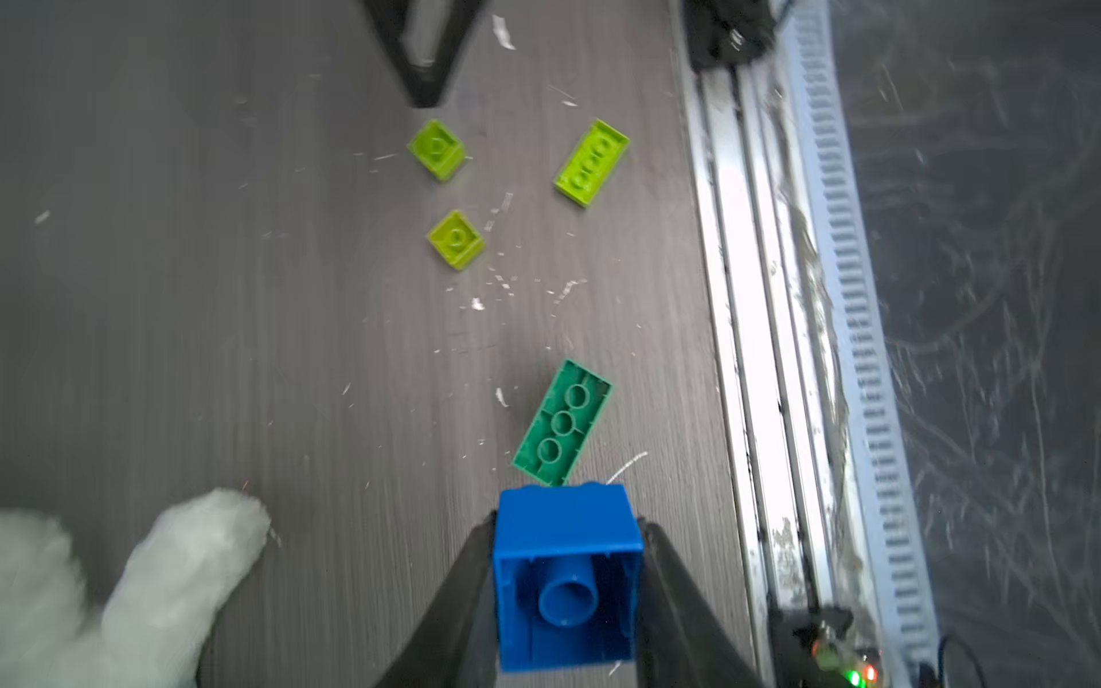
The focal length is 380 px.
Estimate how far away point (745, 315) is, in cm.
31.3
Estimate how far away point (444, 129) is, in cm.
31.9
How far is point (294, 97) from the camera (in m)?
0.361
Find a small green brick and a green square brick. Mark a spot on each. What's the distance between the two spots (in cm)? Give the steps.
Small green brick: at (602, 147), depth ≈ 32.8 cm
Green square brick: at (437, 147), depth ≈ 32.6 cm
Difference in the image plane ≈ 14.0 cm
Depth difference = 32.8 − 32.6 = 0.2 cm
Distance = √(difference in the image plane² + depth difference²) = √(14.0² + 0.2²) = 14.0 cm
